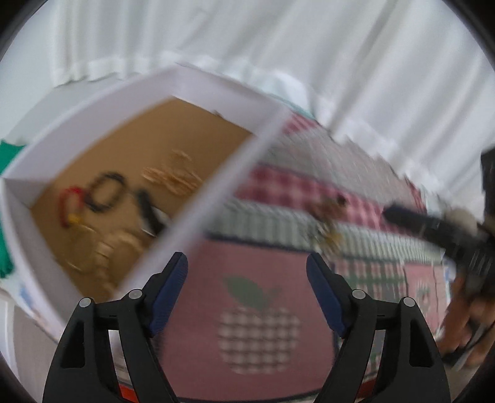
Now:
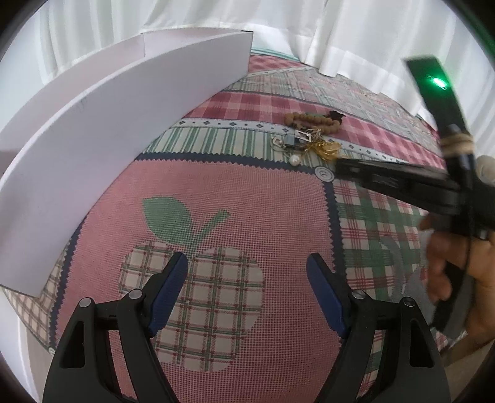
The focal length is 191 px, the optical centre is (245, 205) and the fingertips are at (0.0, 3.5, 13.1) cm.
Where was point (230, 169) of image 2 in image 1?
[280, 256]
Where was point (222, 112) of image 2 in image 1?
[266, 196]
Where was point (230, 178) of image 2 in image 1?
[280, 263]
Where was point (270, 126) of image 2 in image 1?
[300, 215]
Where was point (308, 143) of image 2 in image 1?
[324, 234]
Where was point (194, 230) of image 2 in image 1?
[262, 299]
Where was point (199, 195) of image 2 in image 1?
[263, 276]
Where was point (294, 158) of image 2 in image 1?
[317, 247]
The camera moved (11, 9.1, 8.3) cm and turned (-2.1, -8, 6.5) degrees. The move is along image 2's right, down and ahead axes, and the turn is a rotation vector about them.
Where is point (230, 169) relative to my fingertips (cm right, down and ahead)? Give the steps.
Same point in image 1: (280, 256)
Lens distortion: small
Without the rotation = (280, 256) rotated by (2.1, 8, -6.5) degrees = (313, 244)
Shift in x = 313 - 230 = 83 px
Pixels from centre = 313 - 245 = 68 px
Depth = (focal length * move right - pixels from centre * move ahead) / shift = (191 * 11 - 68 * 8.3) / 83 = (2101 - 564.4) / 83 = 1536.6 / 83 = 18.5 cm
Right of the camera = (x - centre x) * depth / focal length = (230 - 245) * 18.5 / 191 = -1.5 cm
Down from the camera = (y - centre y) * depth / focal length = (169 - 205) * 18.5 / 191 = -3.5 cm
Offset = (right, down, depth) - fingertips = (-1.5, -3.5, 18.5) - (0.0, 3.5, 13.1) = (-1.5, -7.0, 5.4) cm
If I closed now, would that point be between the fingertips? no
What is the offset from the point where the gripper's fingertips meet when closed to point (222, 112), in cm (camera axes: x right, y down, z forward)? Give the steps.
Same point in image 1: (266, 196)
Lens distortion: too large to triangulate
Estimated depth: about 23.5 cm
Right of the camera: about -3.1 cm
Down from the camera: about -12.4 cm
Offset = (right, down, depth) - fingertips = (-3.1, -12.4, 23.5) - (0.0, 3.5, 13.1) = (-3.1, -15.9, 10.4) cm
If I closed now, would that point be between the fingertips? no
